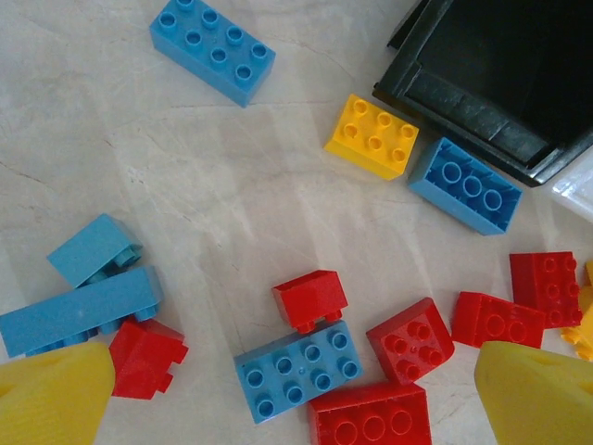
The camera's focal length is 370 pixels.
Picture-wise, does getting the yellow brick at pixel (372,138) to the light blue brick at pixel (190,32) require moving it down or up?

up

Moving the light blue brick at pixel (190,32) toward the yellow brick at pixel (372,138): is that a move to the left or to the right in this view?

right

